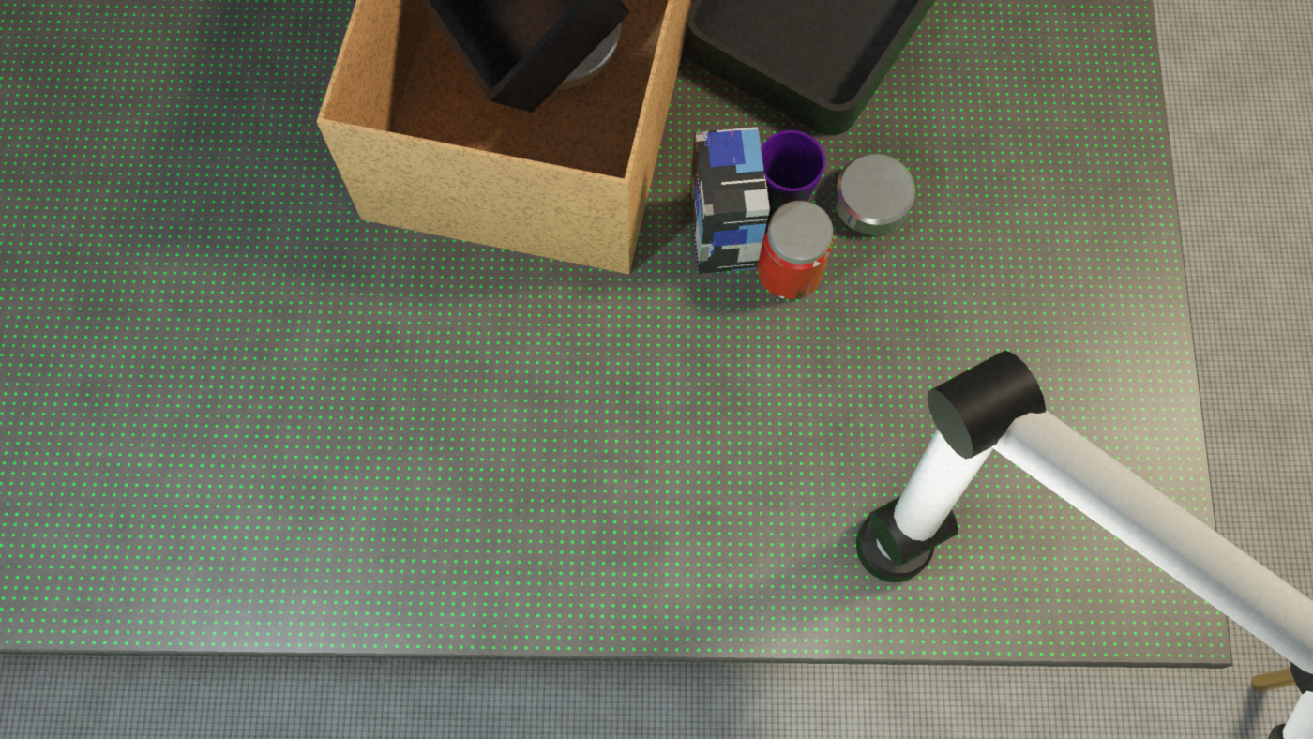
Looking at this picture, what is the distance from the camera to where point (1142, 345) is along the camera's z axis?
1463 mm

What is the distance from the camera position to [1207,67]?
2.644 meters

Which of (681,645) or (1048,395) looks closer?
(681,645)

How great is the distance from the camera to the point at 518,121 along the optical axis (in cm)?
153.4

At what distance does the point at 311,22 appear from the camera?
1574 mm

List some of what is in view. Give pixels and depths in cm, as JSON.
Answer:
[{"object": "can", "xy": [874, 193], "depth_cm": 147.6}, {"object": "cup", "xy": [792, 167], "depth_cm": 148.1}]

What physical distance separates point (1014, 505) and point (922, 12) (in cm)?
56.7

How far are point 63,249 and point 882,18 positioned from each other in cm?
95.1

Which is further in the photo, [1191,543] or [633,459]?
[633,459]

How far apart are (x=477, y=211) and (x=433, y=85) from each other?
22.2cm

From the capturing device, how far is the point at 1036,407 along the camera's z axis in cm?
96.1

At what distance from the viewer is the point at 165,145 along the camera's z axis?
4.993 feet

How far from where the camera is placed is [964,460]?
40.69 inches

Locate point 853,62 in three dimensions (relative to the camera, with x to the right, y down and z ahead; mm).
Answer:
(226, -351, 1564)

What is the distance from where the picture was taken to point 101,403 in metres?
1.427

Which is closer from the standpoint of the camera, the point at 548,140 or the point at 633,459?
the point at 633,459

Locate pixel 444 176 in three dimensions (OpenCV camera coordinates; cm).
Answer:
(-20.9, -18.9, 134.4)

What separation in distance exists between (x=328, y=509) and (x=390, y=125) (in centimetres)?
43.4
